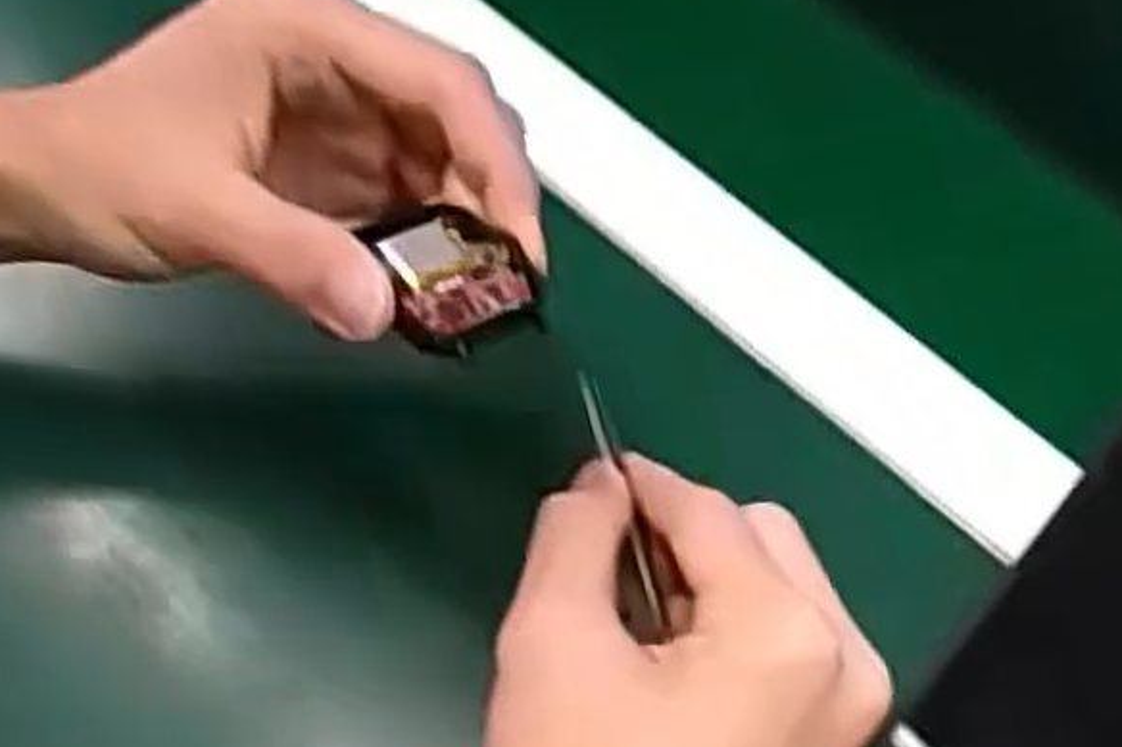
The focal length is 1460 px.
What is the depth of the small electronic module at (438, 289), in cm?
34.1
